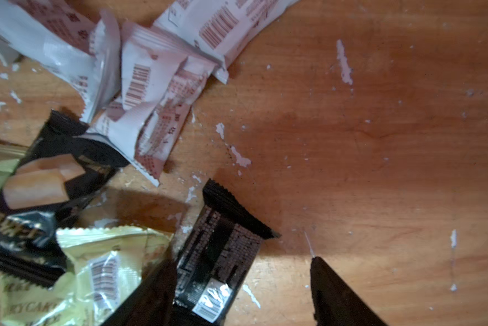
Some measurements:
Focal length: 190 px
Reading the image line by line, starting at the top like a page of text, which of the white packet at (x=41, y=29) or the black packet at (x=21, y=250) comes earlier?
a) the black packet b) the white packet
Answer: b)
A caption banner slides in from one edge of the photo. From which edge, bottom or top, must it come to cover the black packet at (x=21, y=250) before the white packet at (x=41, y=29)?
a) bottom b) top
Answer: a)
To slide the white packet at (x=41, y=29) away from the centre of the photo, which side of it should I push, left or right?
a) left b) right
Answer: b)
